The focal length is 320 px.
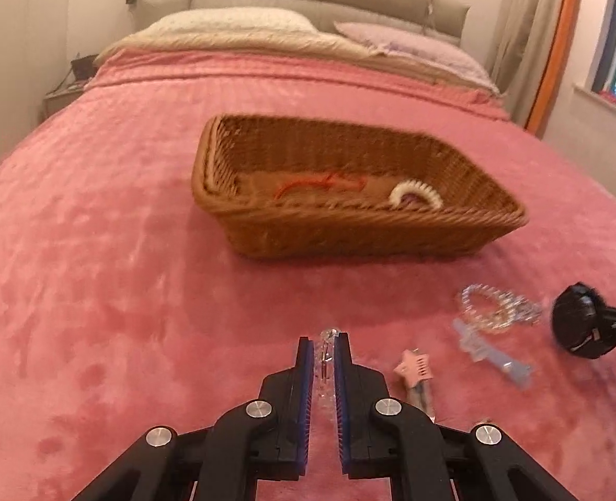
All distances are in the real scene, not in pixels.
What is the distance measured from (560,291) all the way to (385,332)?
0.227 m

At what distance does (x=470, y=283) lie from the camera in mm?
252

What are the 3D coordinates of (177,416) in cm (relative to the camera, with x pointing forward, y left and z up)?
(14.0, 6.8, -8.4)

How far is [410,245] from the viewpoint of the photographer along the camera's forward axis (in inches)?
9.71

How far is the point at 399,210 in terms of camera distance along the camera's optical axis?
20.5cm

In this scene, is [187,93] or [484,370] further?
[187,93]

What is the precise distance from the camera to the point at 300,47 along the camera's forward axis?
0.982 metres

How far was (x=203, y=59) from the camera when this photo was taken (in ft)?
2.902

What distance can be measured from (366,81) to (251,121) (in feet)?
2.653

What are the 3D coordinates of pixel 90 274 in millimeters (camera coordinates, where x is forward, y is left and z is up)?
(201, 164, -15)

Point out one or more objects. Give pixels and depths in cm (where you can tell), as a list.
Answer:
- pink star clip [411, 365]: 18.0 cm
- wicker basket [377, 230]: 21.8 cm
- white coil hair tie [417, 193]
- red cord [320, 182]
- clear bead bracelet [469, 317]

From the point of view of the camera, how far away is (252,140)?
318 mm

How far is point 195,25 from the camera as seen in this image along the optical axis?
2.943ft

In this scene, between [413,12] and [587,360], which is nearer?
[587,360]

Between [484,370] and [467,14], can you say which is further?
[467,14]

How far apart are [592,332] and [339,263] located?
0.211 m

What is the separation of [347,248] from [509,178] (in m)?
0.450

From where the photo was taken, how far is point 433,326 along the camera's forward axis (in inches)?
8.24
